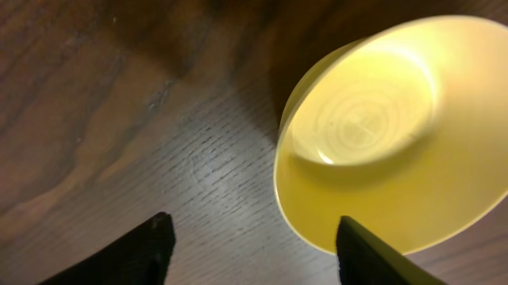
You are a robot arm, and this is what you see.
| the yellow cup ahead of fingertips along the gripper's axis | 2.8 inches |
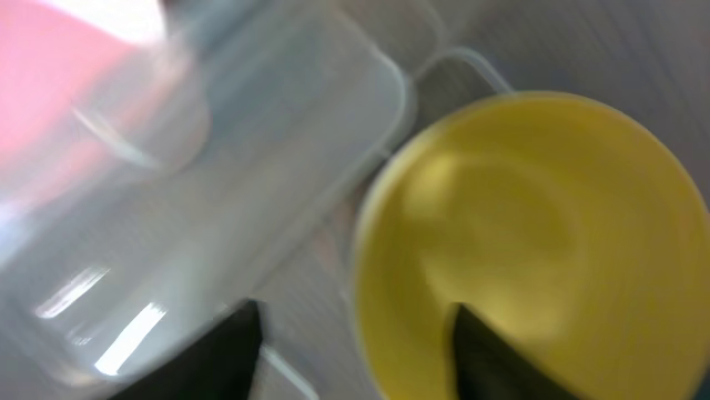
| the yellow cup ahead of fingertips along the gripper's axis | 3.0 inches |
